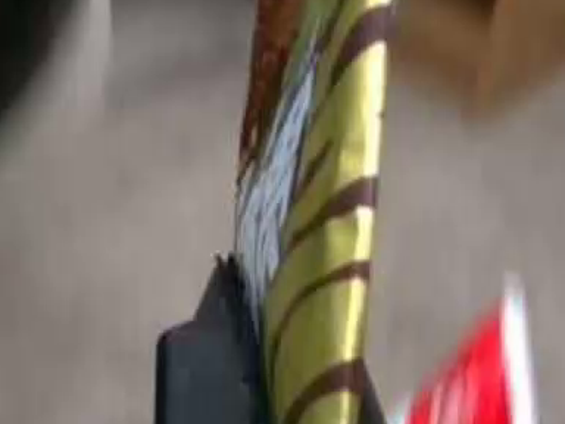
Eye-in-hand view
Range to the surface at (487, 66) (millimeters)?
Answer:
Around 970 mm.
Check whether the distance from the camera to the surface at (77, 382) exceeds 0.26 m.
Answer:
Yes.
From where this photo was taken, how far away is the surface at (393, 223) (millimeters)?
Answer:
Around 782 mm.
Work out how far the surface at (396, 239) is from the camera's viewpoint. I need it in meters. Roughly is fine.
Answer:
Around 0.76 m.
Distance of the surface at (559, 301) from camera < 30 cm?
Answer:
No.
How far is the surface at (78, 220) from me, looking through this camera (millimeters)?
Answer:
Around 677 mm.
